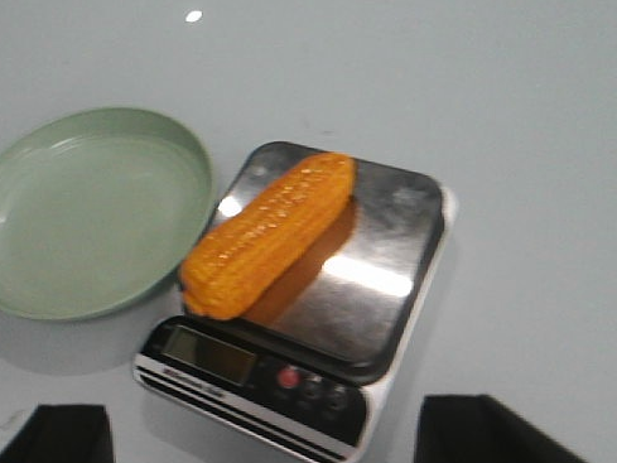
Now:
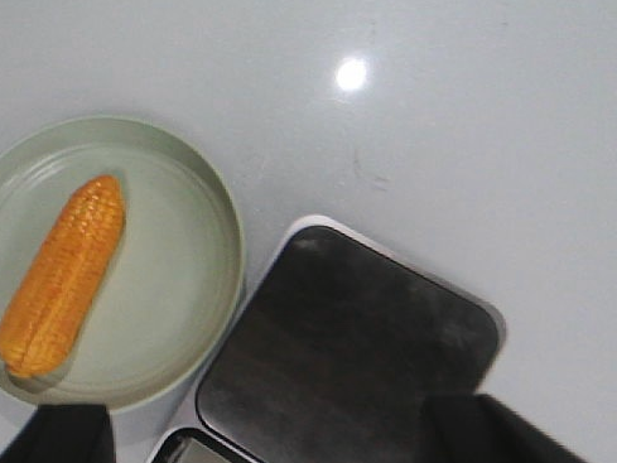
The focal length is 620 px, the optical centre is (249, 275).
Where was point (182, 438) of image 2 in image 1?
[169, 326]
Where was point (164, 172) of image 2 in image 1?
[149, 149]
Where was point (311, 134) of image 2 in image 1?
[269, 113]
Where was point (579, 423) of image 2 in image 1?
[546, 276]
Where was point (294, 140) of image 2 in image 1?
[256, 119]
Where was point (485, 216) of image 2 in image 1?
[422, 142]
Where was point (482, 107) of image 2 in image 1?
[404, 77]
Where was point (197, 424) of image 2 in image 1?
[184, 315]
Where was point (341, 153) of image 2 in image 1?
[295, 121]
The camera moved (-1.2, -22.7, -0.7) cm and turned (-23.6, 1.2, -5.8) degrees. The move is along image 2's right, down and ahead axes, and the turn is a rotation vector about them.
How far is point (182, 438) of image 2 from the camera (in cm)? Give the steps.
Match in image 1: (169, 326)
Lens distortion: small
Without the rotation = (169, 326) rotated by (23.6, -1.2, 5.8) degrees = (159, 53)
Disparity in y = 53 - 438 = -385 px
Pixels from centre = 53 - 275 = -222 px
Depth = (focal length * move down - pixels from centre * move ahead) / disparity = (620 * (-22.7) - (-222) * (-0.7)) / (-385) = (-14074 - 155.4) / (-385) = -14229.4 / (-385) = 37.0 cm
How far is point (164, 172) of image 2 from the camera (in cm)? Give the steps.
Match in image 1: (149, 149)
Lens distortion: small
Without the rotation = (149, 149) rotated by (23.6, -1.2, 5.8) degrees = (145, -175)
Disparity in y = -175 - 172 = -347 px
Pixels from centre = -175 - 275 = -450 px
Depth = (focal length * move down - pixels from centre * move ahead) / disparity = (620 * (-22.7) - (-450) * (-0.7)) / (-347) = (-14074 - 315) / (-347) = -14389 / (-347) = 41.5 cm
